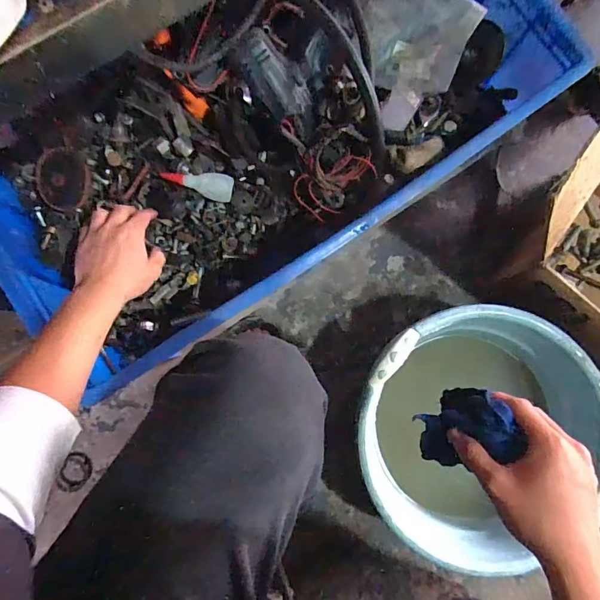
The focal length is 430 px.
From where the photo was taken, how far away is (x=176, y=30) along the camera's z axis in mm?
518

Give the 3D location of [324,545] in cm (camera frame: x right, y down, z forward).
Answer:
(4.5, 45.3, 79.4)

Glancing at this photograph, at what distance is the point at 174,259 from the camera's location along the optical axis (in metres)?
0.611

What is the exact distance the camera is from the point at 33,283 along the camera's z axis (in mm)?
488

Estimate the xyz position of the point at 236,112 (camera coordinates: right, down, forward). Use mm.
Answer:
(-84, -249, 572)

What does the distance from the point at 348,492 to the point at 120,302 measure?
553mm

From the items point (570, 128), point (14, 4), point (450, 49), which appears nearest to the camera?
point (14, 4)

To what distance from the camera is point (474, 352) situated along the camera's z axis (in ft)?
2.799

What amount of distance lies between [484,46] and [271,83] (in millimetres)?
306

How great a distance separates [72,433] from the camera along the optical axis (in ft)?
1.212

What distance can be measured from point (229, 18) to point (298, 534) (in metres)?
0.823

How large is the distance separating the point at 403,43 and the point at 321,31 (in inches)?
3.95

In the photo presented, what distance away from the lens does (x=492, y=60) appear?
0.594 m

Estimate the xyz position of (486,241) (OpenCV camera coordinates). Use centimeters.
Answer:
(37.0, -11.7, 85.6)

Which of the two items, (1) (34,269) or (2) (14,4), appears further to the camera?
(1) (34,269)

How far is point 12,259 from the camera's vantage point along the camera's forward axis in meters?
0.480

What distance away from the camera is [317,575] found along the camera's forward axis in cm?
77.5

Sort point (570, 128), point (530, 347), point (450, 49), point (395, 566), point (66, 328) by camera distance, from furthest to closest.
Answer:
1. point (570, 128)
2. point (395, 566)
3. point (530, 347)
4. point (450, 49)
5. point (66, 328)

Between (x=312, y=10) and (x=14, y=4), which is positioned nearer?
(x=14, y=4)

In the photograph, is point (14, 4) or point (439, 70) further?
point (439, 70)

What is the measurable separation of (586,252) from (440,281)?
0.926 feet

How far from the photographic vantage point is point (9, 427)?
32.8cm

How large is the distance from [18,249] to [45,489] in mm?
294
